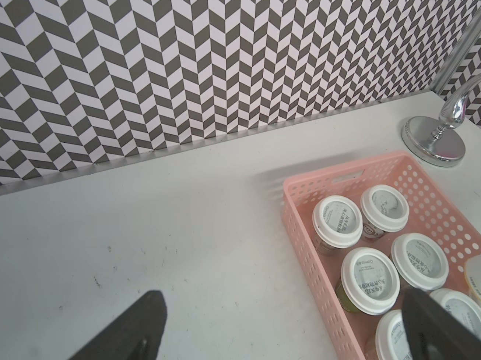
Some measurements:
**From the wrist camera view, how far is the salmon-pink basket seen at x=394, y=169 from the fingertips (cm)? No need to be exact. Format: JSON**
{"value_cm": 45}

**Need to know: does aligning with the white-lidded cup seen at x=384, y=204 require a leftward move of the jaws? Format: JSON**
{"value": false}

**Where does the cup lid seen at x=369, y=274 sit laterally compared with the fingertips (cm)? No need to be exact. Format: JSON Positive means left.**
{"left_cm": -12}

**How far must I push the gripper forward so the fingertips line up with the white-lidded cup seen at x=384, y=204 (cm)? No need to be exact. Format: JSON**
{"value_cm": 26}

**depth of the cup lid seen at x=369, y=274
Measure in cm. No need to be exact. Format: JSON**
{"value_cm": 32}

